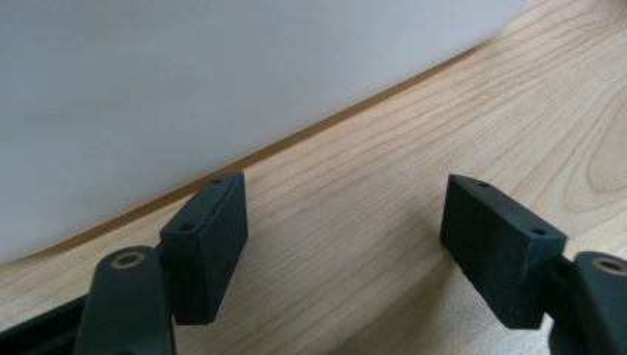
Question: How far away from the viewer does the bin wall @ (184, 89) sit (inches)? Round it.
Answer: 3 in

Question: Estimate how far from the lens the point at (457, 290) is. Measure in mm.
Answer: 97 mm

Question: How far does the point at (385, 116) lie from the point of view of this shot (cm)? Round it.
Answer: 13 cm

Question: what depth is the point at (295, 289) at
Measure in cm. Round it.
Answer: 10 cm

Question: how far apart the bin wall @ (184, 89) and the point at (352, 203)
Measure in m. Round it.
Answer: 0.06 m

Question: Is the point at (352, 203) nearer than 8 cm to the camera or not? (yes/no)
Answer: no

